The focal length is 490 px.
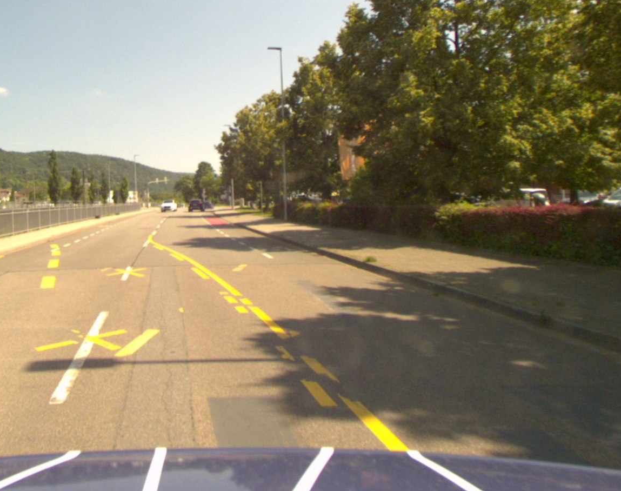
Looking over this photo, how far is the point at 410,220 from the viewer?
16.1 meters

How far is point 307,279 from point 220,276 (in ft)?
5.94

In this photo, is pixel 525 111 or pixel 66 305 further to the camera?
pixel 525 111

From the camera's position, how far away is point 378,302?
28.5 feet

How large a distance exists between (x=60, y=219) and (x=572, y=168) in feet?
90.4

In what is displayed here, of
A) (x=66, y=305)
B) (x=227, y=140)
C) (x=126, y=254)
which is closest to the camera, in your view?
(x=66, y=305)

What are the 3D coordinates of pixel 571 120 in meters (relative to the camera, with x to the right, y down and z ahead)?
(6.49, -3.39, 15.58)

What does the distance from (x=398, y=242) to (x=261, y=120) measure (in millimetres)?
29382

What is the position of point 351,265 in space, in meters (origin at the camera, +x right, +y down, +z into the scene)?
(0.74, 0.44, 12.29)

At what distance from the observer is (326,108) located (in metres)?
29.6

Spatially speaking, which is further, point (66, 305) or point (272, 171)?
point (272, 171)

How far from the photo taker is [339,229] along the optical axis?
72.5 ft

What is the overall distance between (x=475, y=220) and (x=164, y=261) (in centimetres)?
758

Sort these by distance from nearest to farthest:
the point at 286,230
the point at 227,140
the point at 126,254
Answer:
the point at 126,254
the point at 286,230
the point at 227,140

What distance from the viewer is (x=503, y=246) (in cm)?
1245

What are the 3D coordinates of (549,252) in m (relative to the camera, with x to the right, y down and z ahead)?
(4.27, 0.08, 11.36)

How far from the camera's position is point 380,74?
60.3 ft

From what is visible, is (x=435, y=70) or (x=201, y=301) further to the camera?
(x=435, y=70)

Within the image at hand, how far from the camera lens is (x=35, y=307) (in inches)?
284

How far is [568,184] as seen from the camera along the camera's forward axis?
17.2 m

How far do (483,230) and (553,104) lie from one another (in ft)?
21.4

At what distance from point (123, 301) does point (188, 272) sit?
3.38 meters

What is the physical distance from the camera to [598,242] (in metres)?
10.4
